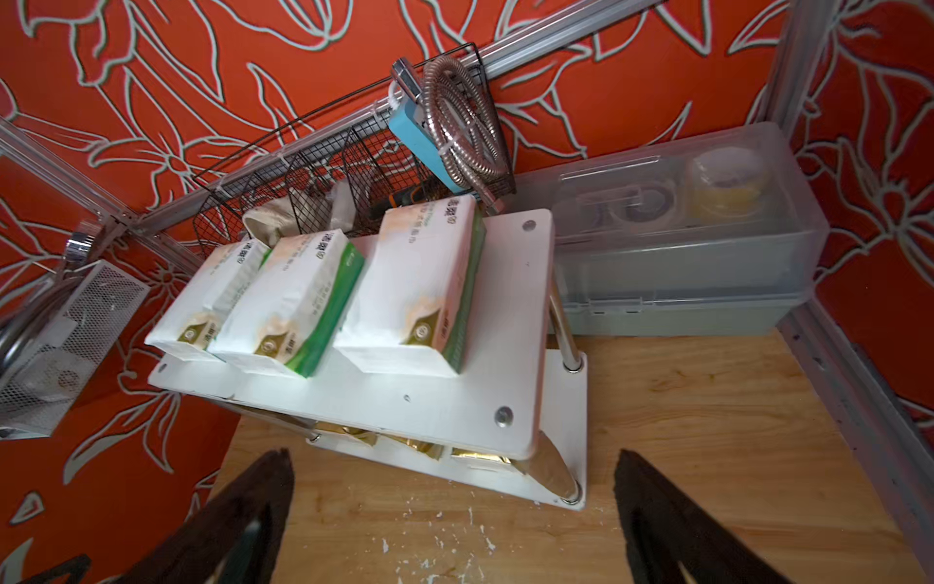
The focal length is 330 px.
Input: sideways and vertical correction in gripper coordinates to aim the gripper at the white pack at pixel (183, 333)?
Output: Left by 28.5 cm; down by 10.4 cm
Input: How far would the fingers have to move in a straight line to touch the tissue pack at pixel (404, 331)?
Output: About 12.6 cm
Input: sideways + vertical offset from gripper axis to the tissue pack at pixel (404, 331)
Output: Left by 3.7 cm; down by 3.3 cm
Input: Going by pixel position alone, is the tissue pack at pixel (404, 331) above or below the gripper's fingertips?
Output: Above
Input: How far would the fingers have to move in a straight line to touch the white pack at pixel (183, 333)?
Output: About 37.1 cm
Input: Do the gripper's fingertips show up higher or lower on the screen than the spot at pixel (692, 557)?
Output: Higher
